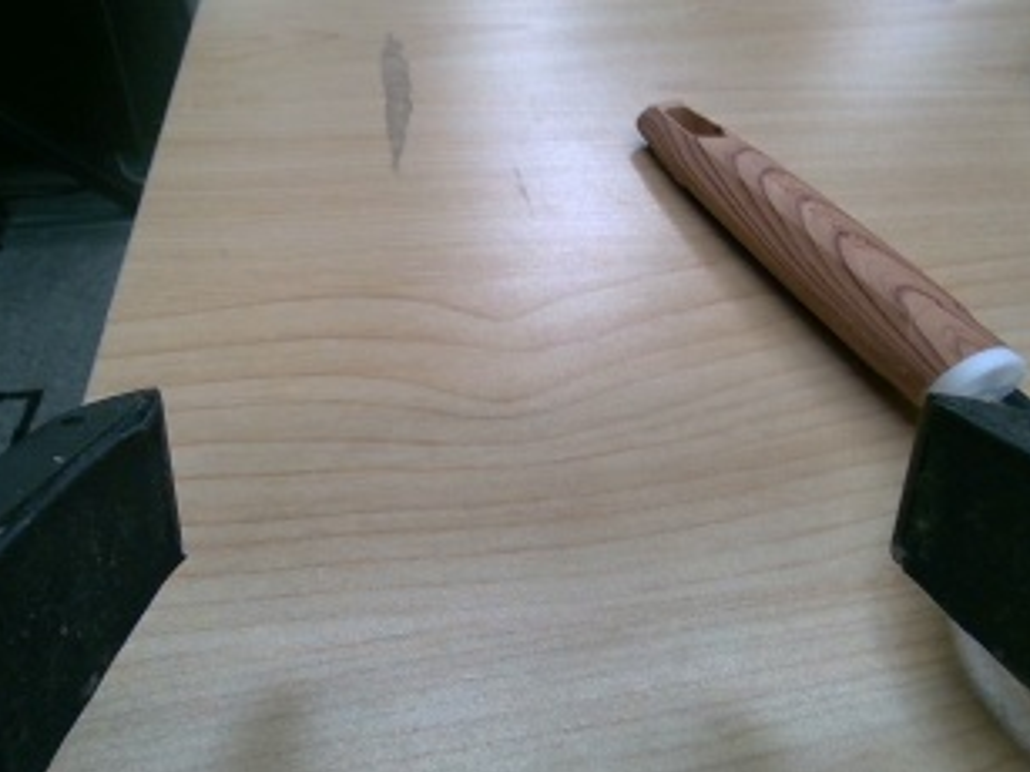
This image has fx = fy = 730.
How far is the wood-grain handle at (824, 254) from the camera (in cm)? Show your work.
Physical size ≈ 2.0 cm
Edges: (793, 291), (855, 220)
Size in pixels = √((855 − 793)² + (291 − 220)²) = 94 px
Distance from the camera = focal length × physical size ÷ size in pixels = 730 × 2.0 ÷ 94 = 15.5 cm
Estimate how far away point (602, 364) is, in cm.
16.1
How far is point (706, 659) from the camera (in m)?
0.12
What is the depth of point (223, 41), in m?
0.27
